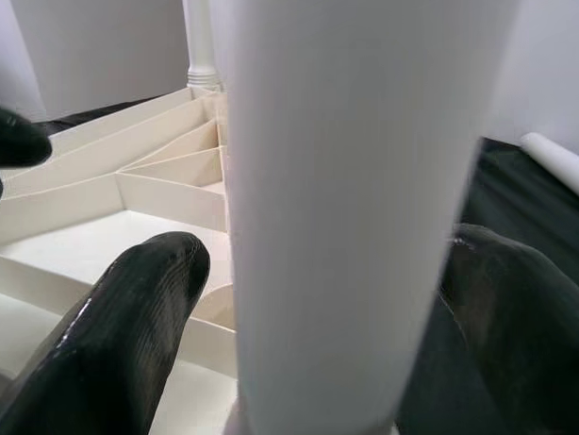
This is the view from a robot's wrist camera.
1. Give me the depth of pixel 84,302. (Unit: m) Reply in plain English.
About 0.063 m.
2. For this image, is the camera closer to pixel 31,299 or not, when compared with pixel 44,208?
Yep
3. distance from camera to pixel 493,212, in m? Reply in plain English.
It's about 0.326 m away.
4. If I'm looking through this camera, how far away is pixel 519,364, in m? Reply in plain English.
0.064 m from the camera.
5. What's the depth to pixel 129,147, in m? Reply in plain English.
Around 0.414 m.
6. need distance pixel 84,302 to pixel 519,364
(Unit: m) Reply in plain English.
Roughly 0.073 m.
